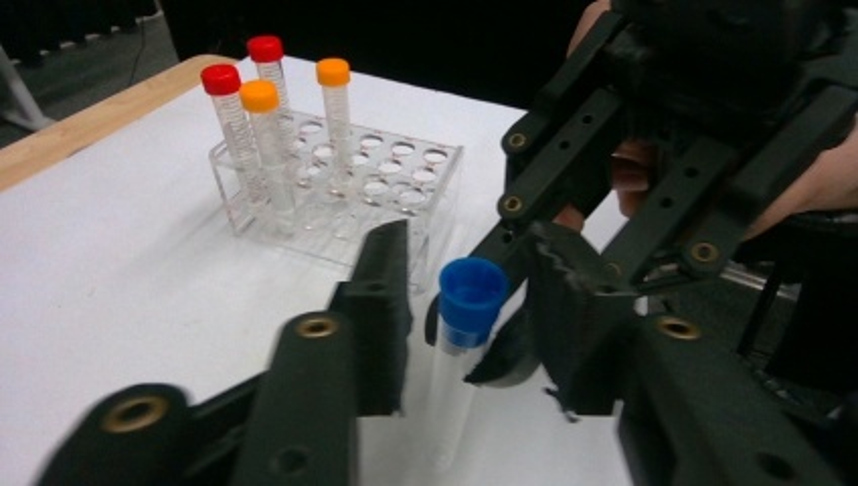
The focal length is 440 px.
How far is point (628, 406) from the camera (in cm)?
7.1
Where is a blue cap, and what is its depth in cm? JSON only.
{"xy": [470, 296], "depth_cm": 11.0}
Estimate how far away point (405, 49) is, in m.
0.983
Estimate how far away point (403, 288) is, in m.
0.085
